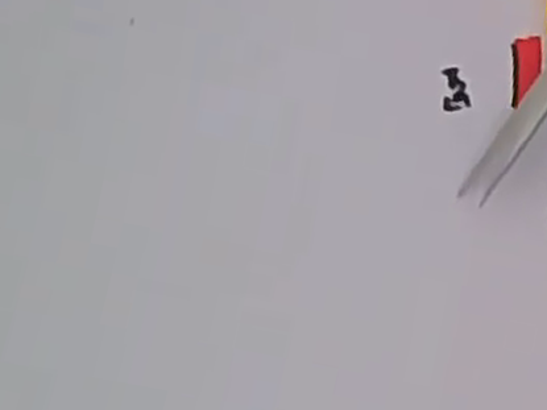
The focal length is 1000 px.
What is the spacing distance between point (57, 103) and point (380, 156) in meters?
0.19

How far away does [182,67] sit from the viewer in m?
0.60

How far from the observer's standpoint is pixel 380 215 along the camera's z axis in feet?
1.94

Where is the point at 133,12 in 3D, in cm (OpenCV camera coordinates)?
(-8.2, -11.4, 59.4)

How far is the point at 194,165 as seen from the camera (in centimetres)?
60.0

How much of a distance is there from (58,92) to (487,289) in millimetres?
276

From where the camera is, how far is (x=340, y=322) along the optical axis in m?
0.57

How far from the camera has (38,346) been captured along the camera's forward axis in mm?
567

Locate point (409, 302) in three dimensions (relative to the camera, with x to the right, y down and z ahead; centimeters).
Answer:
(7.9, 5.6, 57.6)

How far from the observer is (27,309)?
22.61 inches

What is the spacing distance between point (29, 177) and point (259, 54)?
0.499 feet

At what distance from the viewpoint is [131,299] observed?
0.58 m

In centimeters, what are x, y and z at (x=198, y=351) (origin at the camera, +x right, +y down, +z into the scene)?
(-4.2, 8.2, 57.1)

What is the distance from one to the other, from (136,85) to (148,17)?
40mm

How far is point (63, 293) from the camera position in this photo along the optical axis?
58.0 centimetres

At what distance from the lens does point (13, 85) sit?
0.60m

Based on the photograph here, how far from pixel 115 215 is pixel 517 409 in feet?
0.83

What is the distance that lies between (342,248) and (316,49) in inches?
4.69
